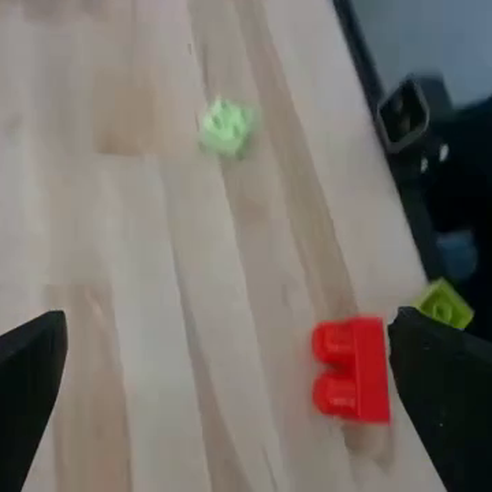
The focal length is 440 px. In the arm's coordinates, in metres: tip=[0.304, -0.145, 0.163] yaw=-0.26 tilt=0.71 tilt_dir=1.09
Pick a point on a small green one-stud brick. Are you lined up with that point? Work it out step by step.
Small green one-stud brick: at (227, 122)
Spot straight below the gripper: (149, 376)
Gap right in the image ≈ 0.050 m
Gap up in the image ≈ 0.177 m
Image right, in the arm's axes = (cos(yaw), sin(yaw)) = (cos(-0.26), sin(-0.26)) = (0.966, -0.257)
Image up, in the arm's axes = (-sin(yaw), cos(yaw)) = (0.257, 0.966)
Move = gap right * image right + gap up * image up = 0.050 * (0.966, -0.257) + 0.177 * (0.257, 0.966) = (0.094, 0.158) m
Target = tip + move = (0.304, -0.145) + (0.094, 0.158) = (0.398, 0.013) m
Length of the move = sqrt(0.094^2 + 0.158^2) = 0.184 m
Lined up (within 0.02 m)? 0.184 >= 0.02, so no
